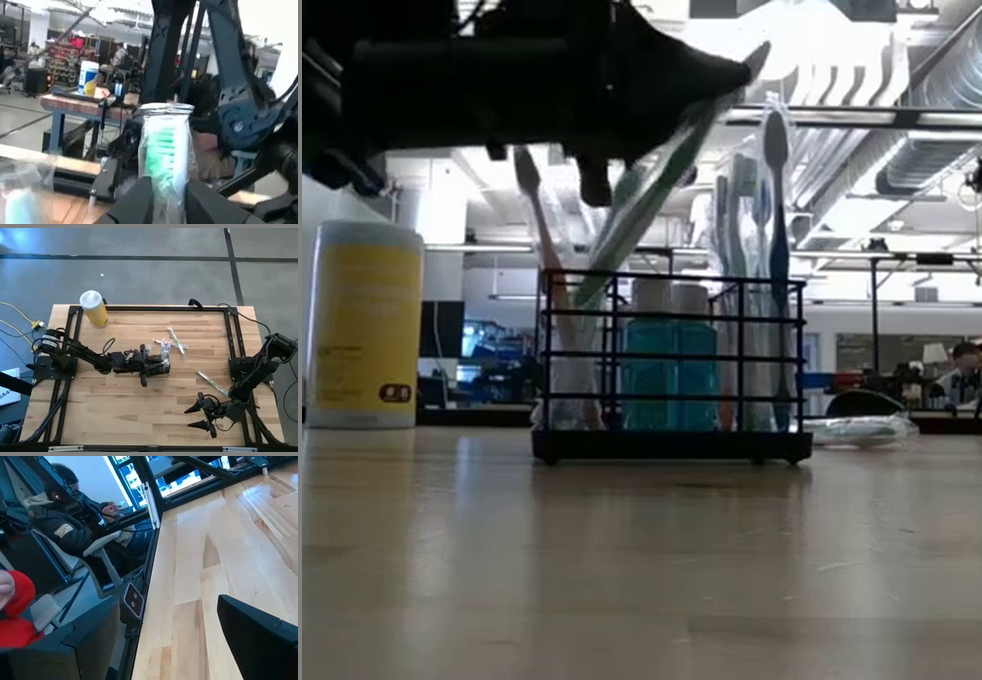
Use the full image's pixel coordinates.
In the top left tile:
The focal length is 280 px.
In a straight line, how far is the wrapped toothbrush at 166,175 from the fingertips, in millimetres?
10 mm
